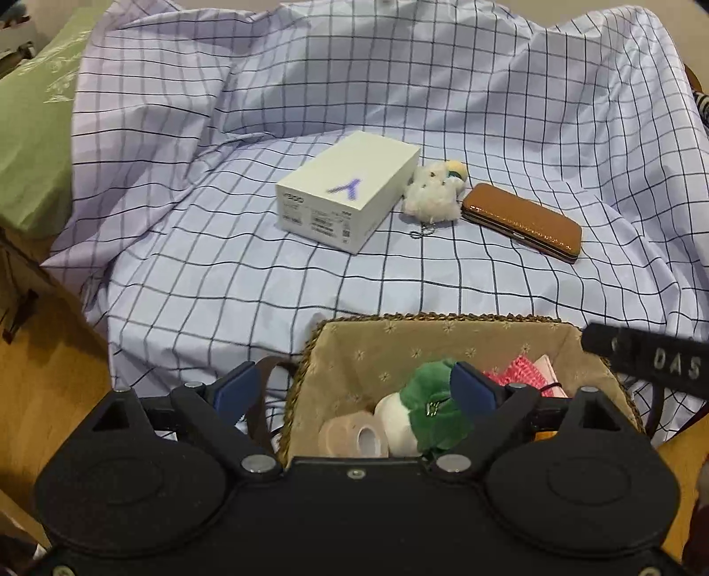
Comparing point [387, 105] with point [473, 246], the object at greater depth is point [387, 105].
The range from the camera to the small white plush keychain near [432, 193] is 33.3 centimeters.
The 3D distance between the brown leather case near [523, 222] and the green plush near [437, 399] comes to 23.4 centimeters.
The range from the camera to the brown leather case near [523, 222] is 33.7 centimeters.
